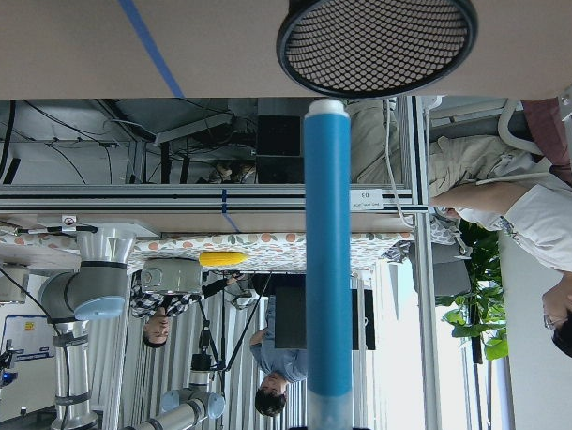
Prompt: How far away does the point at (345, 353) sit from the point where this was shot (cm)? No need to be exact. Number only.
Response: 12

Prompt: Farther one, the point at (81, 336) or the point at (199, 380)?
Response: point at (199, 380)

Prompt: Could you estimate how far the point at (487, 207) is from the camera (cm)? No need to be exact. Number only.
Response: 114

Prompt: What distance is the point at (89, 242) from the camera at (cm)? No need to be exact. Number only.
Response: 91

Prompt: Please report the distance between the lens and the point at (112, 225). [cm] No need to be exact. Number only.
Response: 92

